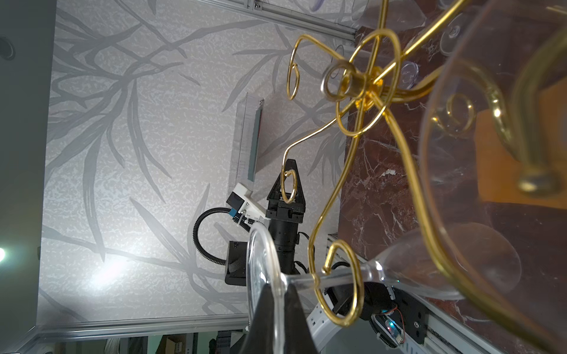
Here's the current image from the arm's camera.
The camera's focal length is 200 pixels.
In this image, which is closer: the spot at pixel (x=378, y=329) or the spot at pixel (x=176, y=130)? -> The spot at pixel (x=378, y=329)
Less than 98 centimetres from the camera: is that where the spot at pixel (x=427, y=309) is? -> Yes
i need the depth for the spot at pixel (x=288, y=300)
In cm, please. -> 7.9 centimetres
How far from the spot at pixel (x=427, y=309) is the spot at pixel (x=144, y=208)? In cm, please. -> 79.1 centimetres
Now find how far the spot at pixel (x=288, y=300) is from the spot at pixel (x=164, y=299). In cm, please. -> 79.2 centimetres
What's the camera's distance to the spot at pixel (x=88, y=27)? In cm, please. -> 60.1 centimetres
